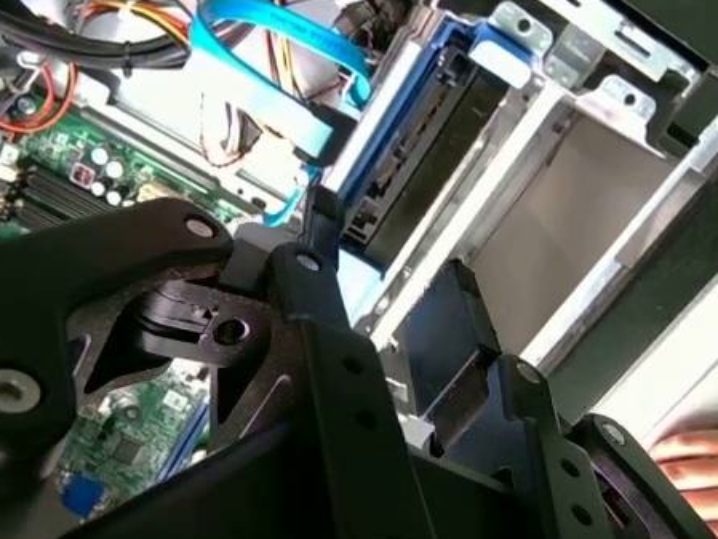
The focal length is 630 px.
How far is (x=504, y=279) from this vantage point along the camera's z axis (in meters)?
0.300

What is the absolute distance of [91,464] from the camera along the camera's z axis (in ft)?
1.329

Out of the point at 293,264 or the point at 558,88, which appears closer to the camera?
the point at 293,264

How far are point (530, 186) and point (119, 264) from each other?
0.916 ft

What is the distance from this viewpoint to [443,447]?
12.4cm

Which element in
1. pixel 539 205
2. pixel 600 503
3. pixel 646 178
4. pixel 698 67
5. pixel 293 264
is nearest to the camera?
pixel 600 503

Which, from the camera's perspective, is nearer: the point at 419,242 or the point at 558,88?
the point at 558,88

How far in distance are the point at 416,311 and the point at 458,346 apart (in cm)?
2.5

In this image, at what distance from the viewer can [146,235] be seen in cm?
9.8

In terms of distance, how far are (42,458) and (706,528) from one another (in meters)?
0.100

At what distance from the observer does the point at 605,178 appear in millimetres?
242

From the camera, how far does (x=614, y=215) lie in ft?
0.699

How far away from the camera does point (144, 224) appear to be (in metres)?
0.101

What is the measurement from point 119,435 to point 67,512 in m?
0.362

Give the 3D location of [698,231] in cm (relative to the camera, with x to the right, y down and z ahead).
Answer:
(9.1, -1.0, 17.2)

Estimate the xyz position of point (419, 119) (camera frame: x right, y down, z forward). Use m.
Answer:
(0.017, -0.043, 0.184)

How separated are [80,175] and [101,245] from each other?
260 millimetres

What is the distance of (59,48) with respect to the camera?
0.249m

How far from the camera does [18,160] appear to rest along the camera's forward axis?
0.326 metres

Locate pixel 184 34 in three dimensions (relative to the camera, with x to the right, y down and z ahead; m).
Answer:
(-0.069, -0.093, 0.251)

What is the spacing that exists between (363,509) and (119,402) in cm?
35.7

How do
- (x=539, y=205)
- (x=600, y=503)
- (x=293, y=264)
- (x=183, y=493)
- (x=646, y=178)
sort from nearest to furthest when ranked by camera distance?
(x=183, y=493)
(x=600, y=503)
(x=293, y=264)
(x=646, y=178)
(x=539, y=205)
